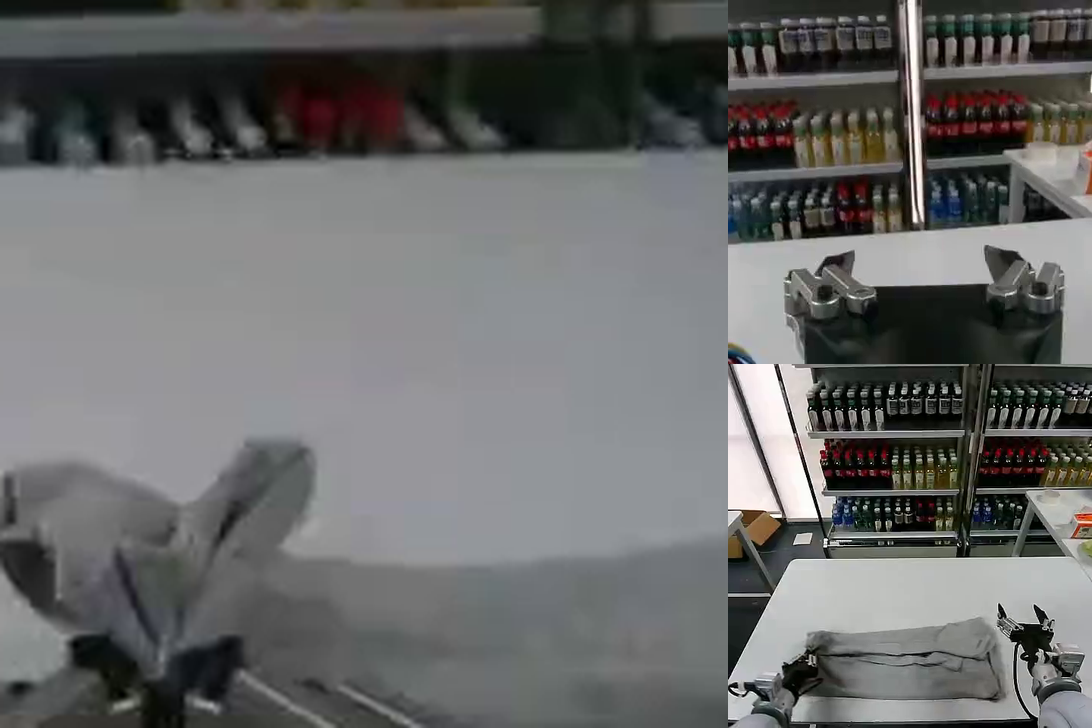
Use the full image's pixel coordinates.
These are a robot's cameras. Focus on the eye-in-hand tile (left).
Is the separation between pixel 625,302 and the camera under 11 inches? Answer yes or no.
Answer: no
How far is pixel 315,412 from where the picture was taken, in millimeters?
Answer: roughly 375 millimeters
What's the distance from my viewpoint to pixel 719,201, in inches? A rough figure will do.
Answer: roughly 24 inches
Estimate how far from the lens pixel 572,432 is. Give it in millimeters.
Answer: roughly 383 millimeters
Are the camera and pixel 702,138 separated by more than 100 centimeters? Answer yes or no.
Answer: yes
